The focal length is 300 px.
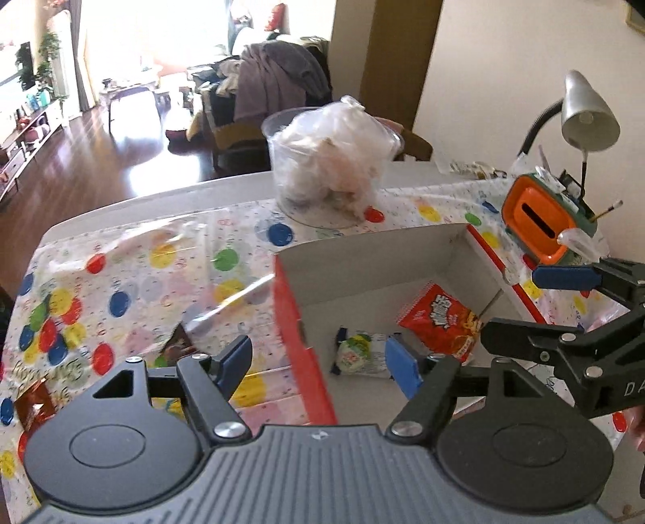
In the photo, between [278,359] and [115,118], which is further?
[115,118]

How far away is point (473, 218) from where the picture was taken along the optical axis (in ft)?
1.96

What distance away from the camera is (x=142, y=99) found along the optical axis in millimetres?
2759

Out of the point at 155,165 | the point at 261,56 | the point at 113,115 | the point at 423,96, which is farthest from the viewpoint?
the point at 113,115

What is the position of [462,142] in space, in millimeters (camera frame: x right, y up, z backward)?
(558, 490, -1004)

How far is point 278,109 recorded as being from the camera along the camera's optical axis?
1.68 meters

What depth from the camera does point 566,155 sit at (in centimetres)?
61.7

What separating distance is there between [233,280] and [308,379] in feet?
0.70

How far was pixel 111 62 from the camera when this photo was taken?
271.6cm

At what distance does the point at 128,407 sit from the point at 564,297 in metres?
0.66

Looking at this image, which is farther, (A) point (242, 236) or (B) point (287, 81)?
(B) point (287, 81)

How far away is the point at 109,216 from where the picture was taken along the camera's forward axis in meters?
0.49

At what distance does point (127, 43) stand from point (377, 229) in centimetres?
461.0

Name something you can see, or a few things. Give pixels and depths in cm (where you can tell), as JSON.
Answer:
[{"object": "spotted tablecloth", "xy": [133, 282], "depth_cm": 39.8}, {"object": "orange-brown packet", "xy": [34, 403]}, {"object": "red packet", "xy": [442, 323], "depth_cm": 33.9}, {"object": "green-and-white packet", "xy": [359, 355], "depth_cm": 33.4}, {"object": "cardboard box", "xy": [306, 343]}, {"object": "dark brown packet", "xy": [177, 347], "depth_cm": 30.5}]

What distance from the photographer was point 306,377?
0.28 m

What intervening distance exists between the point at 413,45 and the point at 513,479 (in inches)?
104.05

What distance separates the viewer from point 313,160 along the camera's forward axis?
41.9 cm

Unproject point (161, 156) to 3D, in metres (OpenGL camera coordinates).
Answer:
(-1.356, 0.973, -2.221)
